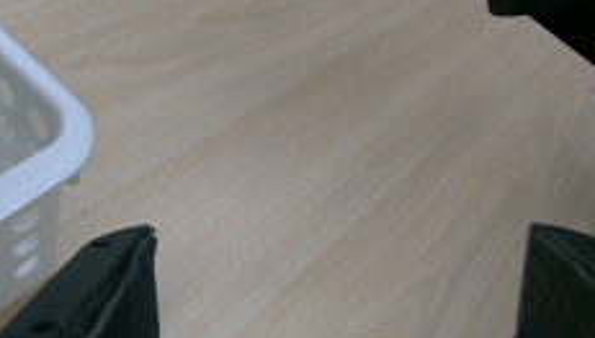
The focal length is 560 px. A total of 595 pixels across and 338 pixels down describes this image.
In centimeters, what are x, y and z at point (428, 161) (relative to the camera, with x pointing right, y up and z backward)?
(7.6, 0.4, -32.5)

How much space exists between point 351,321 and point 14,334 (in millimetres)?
191

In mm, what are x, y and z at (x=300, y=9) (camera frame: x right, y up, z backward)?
(2, 104, -377)

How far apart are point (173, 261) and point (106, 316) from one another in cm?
15.8

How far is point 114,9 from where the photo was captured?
1.029 feet

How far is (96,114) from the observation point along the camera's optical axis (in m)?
0.26

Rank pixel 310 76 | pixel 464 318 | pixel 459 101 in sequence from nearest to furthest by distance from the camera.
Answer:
pixel 464 318 < pixel 310 76 < pixel 459 101

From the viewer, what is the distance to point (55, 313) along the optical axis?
0.07m

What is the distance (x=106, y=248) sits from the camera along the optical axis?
3.42 inches

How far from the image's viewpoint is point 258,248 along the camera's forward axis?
0.25 meters

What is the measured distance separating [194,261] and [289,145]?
9.0cm

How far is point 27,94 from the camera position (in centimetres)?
15.9

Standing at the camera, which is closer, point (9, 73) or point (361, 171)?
point (9, 73)

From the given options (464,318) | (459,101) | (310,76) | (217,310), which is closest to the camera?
(217,310)

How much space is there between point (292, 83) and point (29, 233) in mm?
189

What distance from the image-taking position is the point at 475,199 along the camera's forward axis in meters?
0.32

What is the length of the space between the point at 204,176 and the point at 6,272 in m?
0.10

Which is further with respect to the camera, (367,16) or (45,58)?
(367,16)

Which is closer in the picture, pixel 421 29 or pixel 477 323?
pixel 477 323

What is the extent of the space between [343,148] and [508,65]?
0.624ft

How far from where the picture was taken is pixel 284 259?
24.7cm

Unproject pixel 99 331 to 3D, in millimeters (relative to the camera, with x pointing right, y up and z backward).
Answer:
(-26, -21, -71)

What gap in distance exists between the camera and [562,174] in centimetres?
36.3
